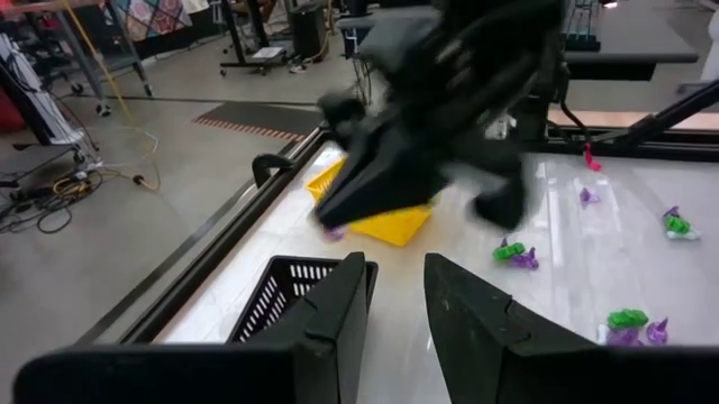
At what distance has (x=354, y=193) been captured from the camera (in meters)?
0.237

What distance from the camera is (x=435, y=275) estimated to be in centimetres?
9.2

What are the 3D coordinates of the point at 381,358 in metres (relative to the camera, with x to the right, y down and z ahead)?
(0.017, 0.139, 0.328)

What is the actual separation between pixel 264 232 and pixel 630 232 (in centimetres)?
45.2

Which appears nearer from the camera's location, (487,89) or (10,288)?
(487,89)

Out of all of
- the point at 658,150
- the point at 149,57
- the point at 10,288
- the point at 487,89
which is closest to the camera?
the point at 487,89

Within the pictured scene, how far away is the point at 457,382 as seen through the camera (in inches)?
3.11

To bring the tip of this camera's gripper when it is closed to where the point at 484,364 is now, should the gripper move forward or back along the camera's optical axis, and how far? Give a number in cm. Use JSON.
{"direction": "back", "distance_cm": 4.3}

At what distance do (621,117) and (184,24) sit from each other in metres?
6.038

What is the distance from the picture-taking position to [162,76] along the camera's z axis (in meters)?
4.540

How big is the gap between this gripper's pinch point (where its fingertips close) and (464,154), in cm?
11.0

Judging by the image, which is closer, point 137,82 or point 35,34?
point 35,34

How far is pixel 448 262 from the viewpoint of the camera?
0.099 metres

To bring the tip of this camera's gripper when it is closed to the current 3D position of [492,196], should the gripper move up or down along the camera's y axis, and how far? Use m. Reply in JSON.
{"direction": "up", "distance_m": 0.024}

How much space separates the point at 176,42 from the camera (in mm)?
5192

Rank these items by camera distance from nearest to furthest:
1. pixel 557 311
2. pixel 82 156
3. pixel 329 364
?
pixel 329 364, pixel 557 311, pixel 82 156

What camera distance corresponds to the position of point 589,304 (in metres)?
0.349

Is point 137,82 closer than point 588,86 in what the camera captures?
No

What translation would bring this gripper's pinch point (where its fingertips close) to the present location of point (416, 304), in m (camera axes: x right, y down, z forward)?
(0.044, 0.082, 0.262)

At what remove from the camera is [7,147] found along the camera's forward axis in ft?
9.524

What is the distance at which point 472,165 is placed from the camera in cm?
19.6

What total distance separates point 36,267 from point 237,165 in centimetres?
119.5

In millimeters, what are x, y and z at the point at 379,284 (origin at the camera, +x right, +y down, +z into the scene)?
(18, 87, 399)

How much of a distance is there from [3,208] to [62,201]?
31.7 cm

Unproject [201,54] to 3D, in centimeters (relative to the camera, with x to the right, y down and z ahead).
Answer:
(-230.3, -216.1, 516.6)

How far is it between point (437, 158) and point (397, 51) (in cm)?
6.5

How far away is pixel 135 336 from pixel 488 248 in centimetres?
38.8
